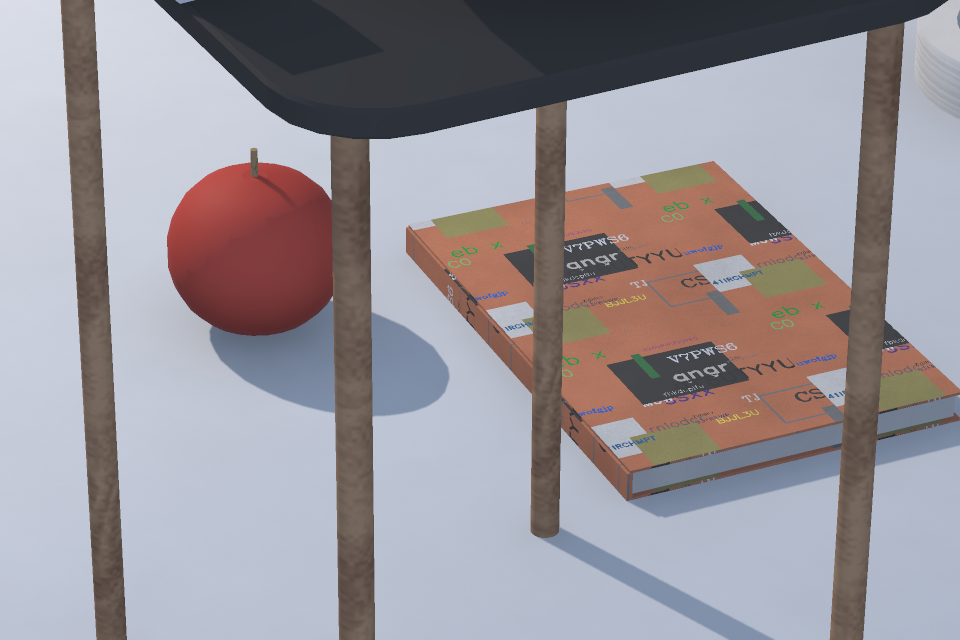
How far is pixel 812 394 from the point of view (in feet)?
4.153

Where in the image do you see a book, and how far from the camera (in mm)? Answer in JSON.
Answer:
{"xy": [678, 328], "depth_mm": 1304}

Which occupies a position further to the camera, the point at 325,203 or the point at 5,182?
the point at 5,182

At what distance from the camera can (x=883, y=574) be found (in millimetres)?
1193

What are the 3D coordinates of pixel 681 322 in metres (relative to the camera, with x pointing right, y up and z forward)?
(0.070, -0.001, 1.307)

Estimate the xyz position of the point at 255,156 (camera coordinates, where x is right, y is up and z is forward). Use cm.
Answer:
(-7.7, 5.6, 129.6)

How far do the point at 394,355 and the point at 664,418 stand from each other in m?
0.110

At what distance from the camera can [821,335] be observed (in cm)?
130.0

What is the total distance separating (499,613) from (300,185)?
0.201 meters

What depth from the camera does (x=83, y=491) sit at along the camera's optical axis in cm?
123.3

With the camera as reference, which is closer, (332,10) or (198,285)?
(332,10)

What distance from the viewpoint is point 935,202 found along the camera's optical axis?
140.9 cm

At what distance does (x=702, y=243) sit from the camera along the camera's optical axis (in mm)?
1357

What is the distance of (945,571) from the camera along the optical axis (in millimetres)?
1194

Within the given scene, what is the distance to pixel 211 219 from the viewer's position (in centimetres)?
129.0

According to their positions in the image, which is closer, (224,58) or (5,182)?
(224,58)

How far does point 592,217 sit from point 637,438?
153mm

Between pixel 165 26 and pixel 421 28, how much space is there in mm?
645
